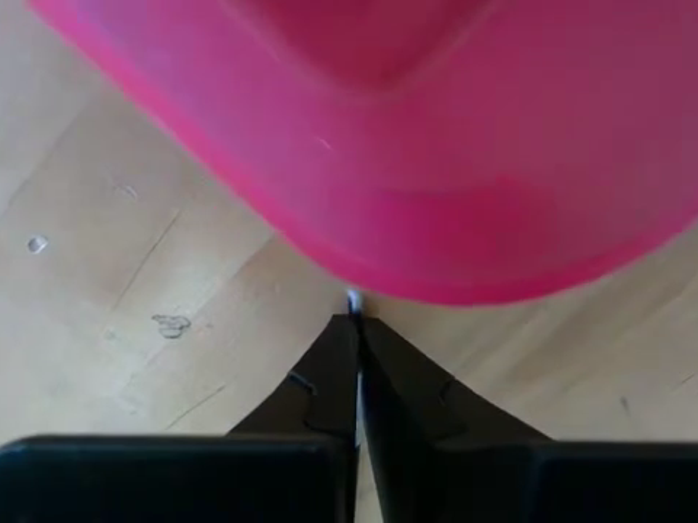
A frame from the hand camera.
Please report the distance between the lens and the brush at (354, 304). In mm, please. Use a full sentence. The camera is separated from the brush at (354, 304) by 98 mm.
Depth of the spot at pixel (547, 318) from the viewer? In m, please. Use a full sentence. The z-distance from the camera to the spot at pixel (547, 318) is 0.104 m.
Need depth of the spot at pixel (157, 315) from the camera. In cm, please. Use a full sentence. The camera sees the spot at pixel (157, 315) at a depth of 9.4 cm.
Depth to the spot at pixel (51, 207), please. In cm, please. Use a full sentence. The range from the camera to the spot at pixel (51, 207) is 8.3 cm.
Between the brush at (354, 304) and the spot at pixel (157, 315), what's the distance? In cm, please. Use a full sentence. The spot at pixel (157, 315) lies at a distance from the brush at (354, 304) of about 4.0 cm.
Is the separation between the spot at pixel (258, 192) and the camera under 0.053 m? No
